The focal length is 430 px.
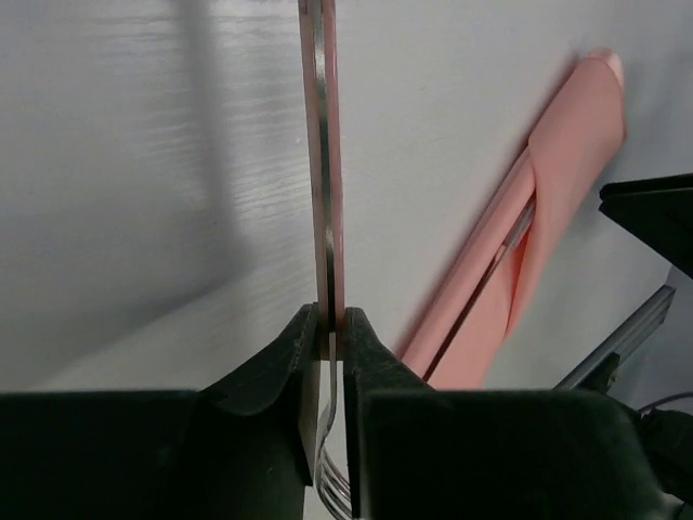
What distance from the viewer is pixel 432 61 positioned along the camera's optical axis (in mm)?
181

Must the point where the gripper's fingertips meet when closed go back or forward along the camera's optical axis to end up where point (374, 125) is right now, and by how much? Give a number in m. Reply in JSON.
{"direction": "forward", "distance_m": 0.025}

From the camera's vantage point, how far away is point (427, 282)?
9.37 inches

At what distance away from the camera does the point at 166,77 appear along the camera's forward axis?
0.396 feet

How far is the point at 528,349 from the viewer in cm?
37.0

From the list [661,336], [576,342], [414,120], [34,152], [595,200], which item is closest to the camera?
[34,152]

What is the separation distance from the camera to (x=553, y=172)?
0.794 ft

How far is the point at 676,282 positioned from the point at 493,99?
2.052 feet

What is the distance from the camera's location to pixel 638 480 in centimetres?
3.0

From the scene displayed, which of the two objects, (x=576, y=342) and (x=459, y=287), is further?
(x=576, y=342)

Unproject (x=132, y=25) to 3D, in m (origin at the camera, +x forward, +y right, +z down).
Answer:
(0.111, -0.058, -0.064)

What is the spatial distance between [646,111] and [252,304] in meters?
0.363

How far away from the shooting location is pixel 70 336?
0.130 m

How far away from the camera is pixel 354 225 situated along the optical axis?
0.188 m

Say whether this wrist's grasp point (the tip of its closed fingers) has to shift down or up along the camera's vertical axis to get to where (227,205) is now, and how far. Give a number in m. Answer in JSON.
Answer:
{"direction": "up", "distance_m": 0.037}

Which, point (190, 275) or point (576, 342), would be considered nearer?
point (190, 275)

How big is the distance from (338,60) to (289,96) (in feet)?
0.079

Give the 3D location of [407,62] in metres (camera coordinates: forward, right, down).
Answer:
(0.173, 0.024, -0.084)

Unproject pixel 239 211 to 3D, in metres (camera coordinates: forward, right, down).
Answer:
(0.151, -0.039, -0.019)

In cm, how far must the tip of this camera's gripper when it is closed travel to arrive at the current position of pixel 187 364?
6.1

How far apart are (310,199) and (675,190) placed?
245 mm

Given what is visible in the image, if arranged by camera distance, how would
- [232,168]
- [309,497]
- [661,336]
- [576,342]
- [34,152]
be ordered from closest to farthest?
[34,152], [232,168], [309,497], [576,342], [661,336]

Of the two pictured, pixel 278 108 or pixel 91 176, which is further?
pixel 278 108

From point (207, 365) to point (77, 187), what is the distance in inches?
3.18

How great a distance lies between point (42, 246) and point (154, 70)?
58 mm

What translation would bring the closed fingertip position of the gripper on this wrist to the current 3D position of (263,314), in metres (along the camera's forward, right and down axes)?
(0.025, -0.029, 0.004)

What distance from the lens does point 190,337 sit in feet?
0.515
